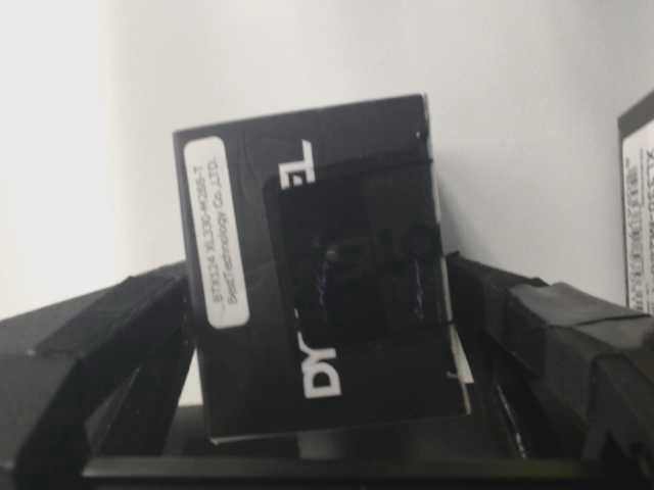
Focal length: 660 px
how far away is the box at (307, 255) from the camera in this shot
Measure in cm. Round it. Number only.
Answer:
13
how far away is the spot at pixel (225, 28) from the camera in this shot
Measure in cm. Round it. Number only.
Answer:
18
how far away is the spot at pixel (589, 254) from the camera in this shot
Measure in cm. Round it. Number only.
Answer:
17
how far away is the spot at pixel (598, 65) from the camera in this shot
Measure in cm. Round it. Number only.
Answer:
17
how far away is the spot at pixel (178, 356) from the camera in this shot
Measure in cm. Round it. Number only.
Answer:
14
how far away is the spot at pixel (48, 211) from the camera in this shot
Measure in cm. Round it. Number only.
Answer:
19
